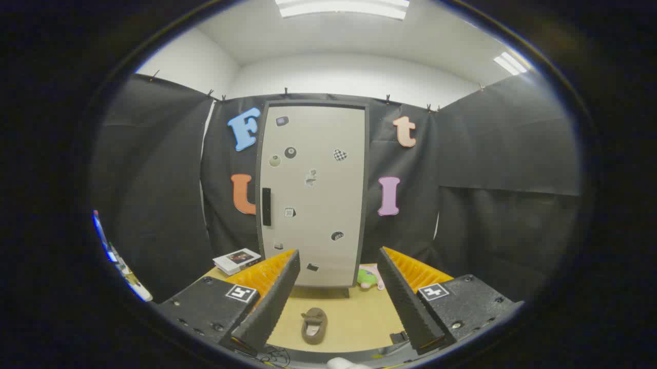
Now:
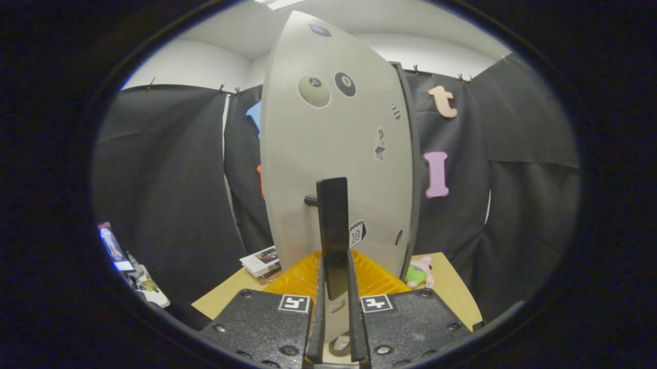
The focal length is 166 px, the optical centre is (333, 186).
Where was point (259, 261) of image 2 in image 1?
[231, 261]
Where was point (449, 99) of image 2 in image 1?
[411, 130]
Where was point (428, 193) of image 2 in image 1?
[380, 212]
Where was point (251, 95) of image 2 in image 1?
[235, 105]
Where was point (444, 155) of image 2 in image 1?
[397, 180]
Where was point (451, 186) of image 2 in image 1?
[402, 206]
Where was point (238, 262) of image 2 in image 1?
[211, 262]
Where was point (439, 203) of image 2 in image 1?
[389, 220]
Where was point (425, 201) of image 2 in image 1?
[375, 218]
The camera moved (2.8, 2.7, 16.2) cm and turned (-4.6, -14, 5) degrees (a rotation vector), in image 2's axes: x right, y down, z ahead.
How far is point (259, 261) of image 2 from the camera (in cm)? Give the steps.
Match in image 1: (231, 261)
Lens distortion: too large to triangulate
Depth ≈ 66.2 cm
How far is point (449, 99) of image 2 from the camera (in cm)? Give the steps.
Match in image 1: (411, 130)
Lens distortion: too large to triangulate
Depth ≈ 72.9 cm
